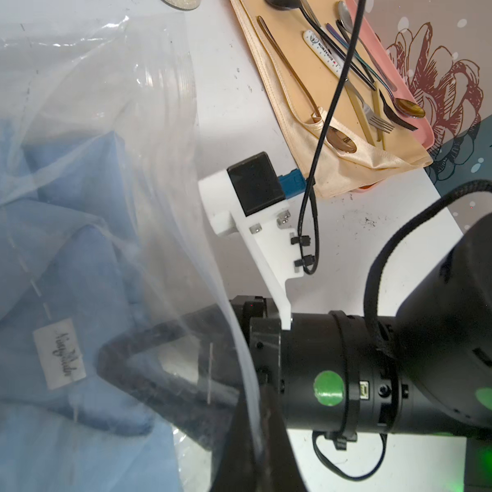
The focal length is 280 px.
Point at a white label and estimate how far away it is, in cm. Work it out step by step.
Pixel: (55, 337)
Edges: (50, 325), (69, 383)
Span in pixels = √((69 − 50)² + (383 − 325)²) = 61 px
True span ≈ 3.2 cm
Distance from the camera = focal length × true span / span in pixels = 280 × 3.2 / 61 = 14.7 cm
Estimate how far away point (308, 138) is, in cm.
33.0
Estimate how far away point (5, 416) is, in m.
0.137
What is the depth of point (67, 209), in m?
0.173
